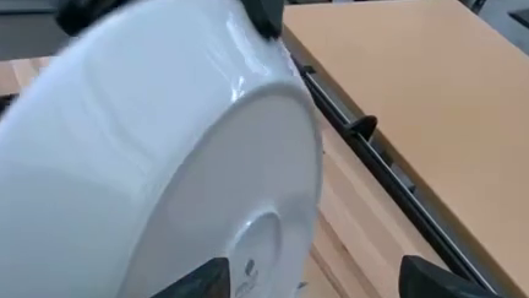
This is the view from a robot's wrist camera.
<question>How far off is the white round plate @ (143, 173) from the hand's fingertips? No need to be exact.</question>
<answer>The gap is 2 in.</answer>
